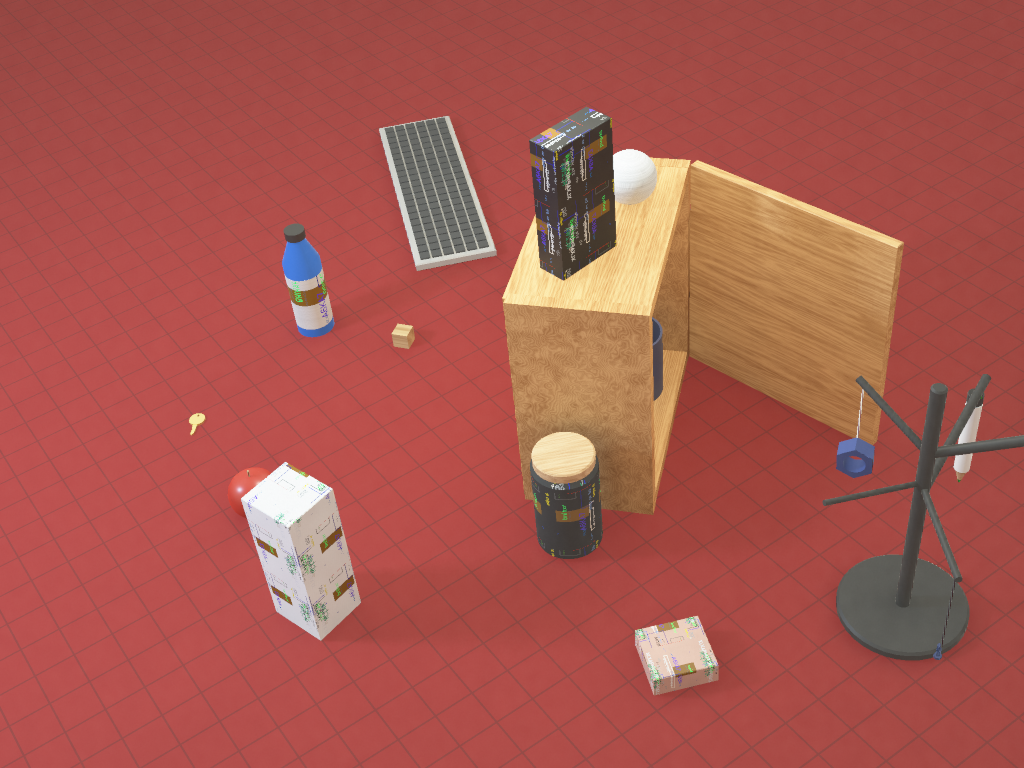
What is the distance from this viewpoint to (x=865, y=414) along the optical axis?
5.697 feet

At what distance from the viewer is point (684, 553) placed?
1.658 metres

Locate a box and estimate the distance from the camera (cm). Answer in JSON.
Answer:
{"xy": [302, 549], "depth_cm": 150.6}

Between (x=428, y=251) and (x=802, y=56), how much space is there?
88.6 cm

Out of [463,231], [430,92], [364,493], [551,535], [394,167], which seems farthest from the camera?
[430,92]

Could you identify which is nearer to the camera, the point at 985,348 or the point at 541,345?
the point at 541,345

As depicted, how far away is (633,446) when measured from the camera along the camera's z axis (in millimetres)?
1636

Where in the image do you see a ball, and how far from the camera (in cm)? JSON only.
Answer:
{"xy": [633, 176], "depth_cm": 160.9}

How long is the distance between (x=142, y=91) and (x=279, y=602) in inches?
55.36

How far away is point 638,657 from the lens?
1.548m

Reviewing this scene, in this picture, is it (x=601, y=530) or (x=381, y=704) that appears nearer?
(x=381, y=704)

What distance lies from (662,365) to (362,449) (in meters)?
0.425

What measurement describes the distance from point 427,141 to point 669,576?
3.496 ft

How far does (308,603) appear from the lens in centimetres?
156.0

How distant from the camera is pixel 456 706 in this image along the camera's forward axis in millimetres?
1519

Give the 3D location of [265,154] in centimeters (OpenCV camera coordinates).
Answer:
(-44.6, -41.6, 243.8)

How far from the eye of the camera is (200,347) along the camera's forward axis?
6.689 feet

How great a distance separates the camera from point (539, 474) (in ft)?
5.196

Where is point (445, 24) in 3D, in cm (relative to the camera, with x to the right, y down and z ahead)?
(-13.6, -73.6, 275.8)
